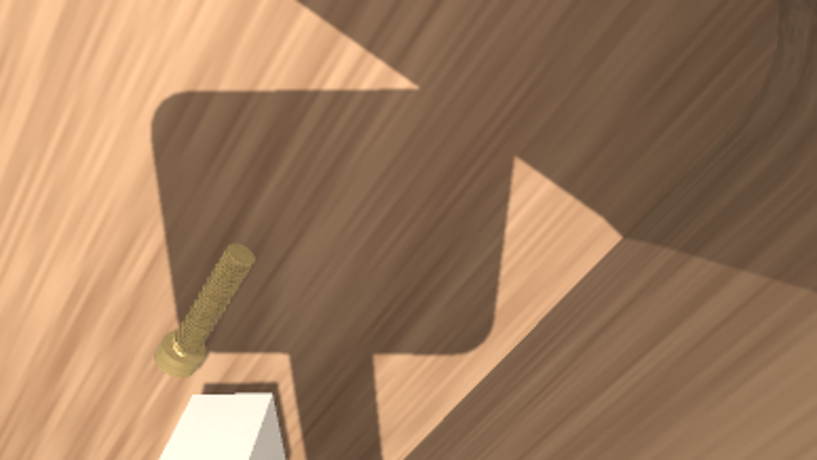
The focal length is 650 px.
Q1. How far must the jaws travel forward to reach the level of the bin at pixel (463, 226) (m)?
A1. 0.008

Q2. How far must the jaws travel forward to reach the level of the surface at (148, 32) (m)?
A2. 0.008

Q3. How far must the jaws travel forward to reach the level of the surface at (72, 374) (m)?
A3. 0.008

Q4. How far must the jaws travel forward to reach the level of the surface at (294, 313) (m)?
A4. 0.008

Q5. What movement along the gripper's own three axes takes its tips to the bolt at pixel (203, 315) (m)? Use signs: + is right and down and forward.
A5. -0.054, -0.022, 0.002

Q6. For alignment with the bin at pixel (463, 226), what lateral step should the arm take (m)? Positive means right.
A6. -0.011

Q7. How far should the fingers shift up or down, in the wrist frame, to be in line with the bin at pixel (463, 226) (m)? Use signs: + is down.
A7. -0.037

